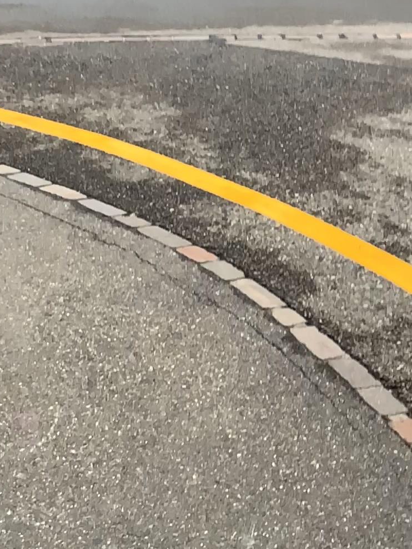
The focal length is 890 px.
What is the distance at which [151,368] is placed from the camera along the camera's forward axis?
9.23ft

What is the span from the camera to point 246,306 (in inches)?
124

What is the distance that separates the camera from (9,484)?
2.37m

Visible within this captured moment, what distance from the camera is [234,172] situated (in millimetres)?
4272

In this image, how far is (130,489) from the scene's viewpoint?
7.71 ft

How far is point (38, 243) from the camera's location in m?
3.55

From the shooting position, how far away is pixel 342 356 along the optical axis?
2.87 m

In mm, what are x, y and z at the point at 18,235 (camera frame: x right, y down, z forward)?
(-748, -160, 3614)

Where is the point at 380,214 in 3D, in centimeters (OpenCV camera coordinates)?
(76, -26, 385)

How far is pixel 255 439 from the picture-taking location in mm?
2510

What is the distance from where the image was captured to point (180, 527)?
2.23 m

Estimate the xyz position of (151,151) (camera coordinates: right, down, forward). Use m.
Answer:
(-0.28, -0.62, 4.48)

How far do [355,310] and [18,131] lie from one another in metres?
2.32
